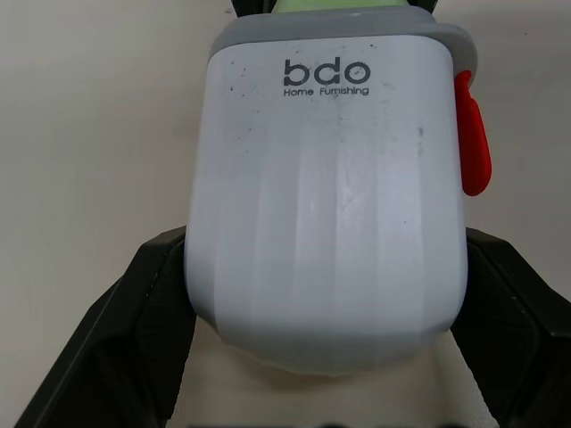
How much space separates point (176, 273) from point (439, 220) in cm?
5.5

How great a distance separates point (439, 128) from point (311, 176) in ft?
0.097

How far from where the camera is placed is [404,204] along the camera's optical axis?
68 millimetres

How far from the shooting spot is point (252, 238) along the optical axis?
69mm

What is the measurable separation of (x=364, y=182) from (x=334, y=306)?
2.5 centimetres

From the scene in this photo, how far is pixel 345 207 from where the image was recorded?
6.8 centimetres

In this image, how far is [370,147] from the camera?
72 millimetres

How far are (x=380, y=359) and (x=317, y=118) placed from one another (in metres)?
0.050

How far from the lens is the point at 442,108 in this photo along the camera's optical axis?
3.01 inches

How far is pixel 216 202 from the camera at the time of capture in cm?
7.3

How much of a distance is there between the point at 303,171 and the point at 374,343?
0.117ft

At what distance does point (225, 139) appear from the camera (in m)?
0.077

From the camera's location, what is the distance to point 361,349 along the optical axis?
0.065 meters

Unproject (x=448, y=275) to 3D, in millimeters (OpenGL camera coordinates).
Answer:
(30, -12, -66)

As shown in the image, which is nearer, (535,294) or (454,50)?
(535,294)

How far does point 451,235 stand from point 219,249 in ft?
0.149

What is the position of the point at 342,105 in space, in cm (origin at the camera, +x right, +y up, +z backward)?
(1.2, 2.3, -7.5)

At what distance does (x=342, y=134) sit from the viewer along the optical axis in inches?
2.88

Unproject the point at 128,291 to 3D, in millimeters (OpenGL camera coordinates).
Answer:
(-29, -14, -64)
